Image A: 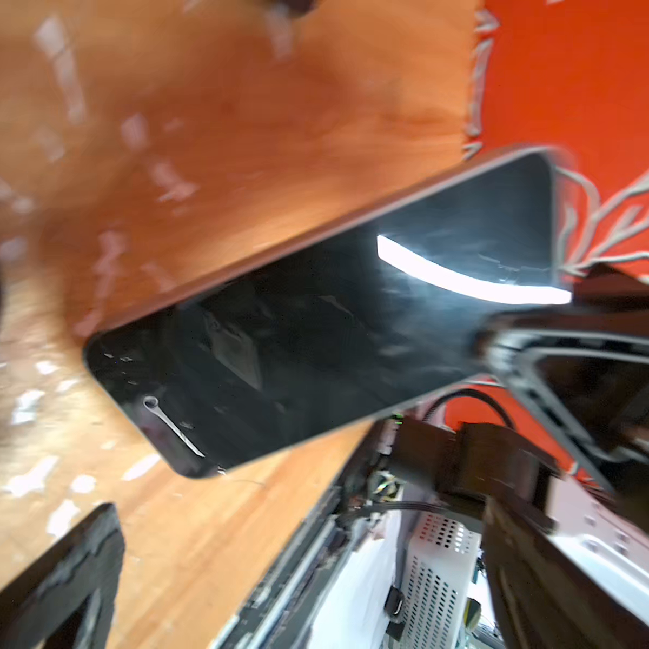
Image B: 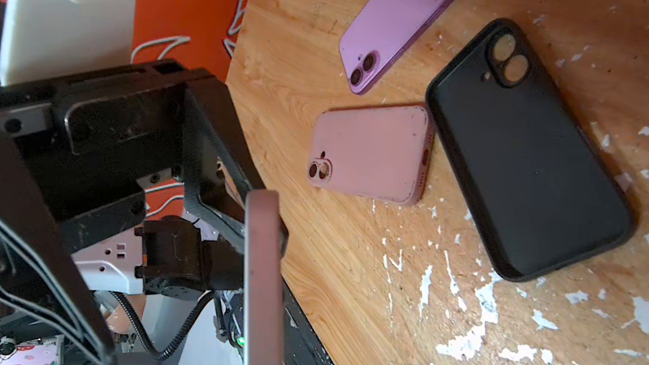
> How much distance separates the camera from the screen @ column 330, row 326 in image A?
0.115 m
